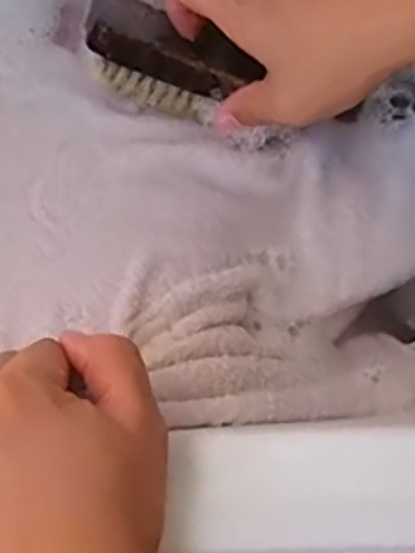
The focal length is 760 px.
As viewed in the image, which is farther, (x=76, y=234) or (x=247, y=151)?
(x=247, y=151)

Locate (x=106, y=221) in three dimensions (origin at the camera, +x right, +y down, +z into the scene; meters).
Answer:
(-0.055, -0.030, 0.409)

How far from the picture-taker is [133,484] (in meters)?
0.27

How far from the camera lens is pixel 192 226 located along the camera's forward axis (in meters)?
0.42

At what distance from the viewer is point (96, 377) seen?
293 mm

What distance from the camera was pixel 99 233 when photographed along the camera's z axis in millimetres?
402

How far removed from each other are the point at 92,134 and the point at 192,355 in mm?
157

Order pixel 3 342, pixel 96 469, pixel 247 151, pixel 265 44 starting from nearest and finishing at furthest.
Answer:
pixel 96 469
pixel 3 342
pixel 265 44
pixel 247 151

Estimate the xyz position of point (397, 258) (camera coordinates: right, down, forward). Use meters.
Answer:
(0.107, -0.010, 0.438)

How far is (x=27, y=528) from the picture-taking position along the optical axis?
25.6 cm

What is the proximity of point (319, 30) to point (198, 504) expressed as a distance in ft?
0.75

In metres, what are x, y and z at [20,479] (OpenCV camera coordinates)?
(-0.065, 0.070, 0.259)

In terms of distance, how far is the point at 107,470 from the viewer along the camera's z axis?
268 mm

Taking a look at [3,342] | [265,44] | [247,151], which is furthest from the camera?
[247,151]

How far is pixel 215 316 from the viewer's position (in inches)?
15.27

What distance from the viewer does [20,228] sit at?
1.313 feet

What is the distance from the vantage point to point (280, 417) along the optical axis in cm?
35.8

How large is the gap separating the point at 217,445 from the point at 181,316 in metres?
0.09

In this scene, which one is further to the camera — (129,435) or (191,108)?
(191,108)

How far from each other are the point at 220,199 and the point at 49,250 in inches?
4.11

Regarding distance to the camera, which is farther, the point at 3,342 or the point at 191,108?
the point at 191,108

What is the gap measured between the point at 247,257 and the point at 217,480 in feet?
0.51

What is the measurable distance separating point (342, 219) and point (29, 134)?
0.19 m
